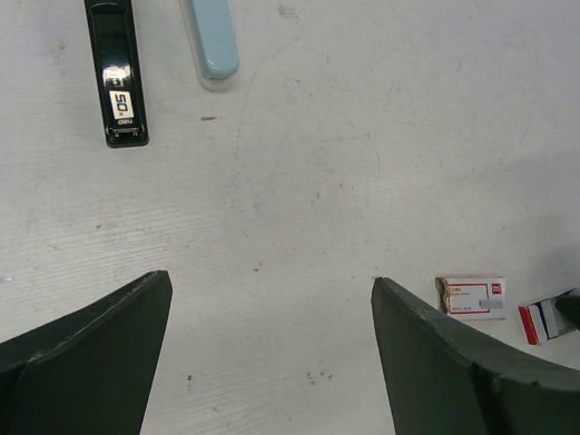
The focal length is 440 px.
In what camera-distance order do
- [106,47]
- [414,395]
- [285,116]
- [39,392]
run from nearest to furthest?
[39,392], [414,395], [106,47], [285,116]

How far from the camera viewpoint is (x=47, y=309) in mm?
306

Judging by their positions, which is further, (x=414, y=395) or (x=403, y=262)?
(x=403, y=262)

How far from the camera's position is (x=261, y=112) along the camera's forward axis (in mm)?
380

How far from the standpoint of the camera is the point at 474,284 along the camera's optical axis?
39.5cm

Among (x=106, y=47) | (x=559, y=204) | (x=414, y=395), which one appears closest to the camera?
(x=414, y=395)

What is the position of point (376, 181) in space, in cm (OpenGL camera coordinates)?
(7.9, 3.2, -39.9)

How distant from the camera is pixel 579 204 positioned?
1.519 feet

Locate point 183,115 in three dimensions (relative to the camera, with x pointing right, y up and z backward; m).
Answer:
(-0.087, 0.083, -0.360)

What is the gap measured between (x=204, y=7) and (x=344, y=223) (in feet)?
0.670

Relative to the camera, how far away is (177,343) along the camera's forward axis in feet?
1.073

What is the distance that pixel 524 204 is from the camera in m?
0.442

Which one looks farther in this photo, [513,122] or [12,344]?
[513,122]

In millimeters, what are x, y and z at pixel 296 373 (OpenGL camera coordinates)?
(5, -126, -348)

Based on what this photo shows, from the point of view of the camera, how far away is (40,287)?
0.307 m

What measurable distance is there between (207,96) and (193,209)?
0.097 meters

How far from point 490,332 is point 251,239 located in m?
0.242

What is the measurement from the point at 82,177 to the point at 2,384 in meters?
0.295

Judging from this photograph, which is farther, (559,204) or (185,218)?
(559,204)

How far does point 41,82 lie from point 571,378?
37.6 centimetres

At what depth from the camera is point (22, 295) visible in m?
0.303

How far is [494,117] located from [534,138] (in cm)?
5.2

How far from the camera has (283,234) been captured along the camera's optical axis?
366 mm
